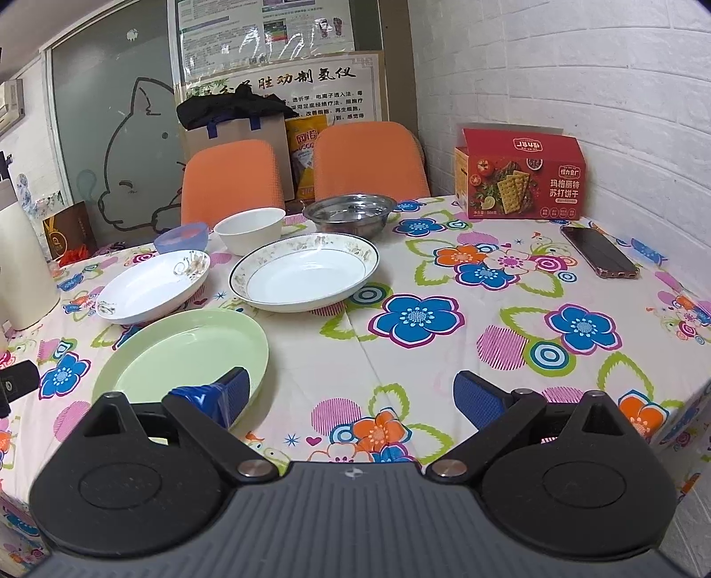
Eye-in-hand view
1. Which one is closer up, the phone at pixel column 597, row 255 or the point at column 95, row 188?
The phone at pixel column 597, row 255
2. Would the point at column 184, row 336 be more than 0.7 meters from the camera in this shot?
Nope
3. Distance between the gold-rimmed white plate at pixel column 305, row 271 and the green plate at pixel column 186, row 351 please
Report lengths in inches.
About 7 inches
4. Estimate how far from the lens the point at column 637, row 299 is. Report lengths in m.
About 0.29 meters
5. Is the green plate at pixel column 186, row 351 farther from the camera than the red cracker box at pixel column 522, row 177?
Nope
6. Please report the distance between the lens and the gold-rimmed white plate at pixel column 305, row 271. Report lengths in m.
About 0.42 meters
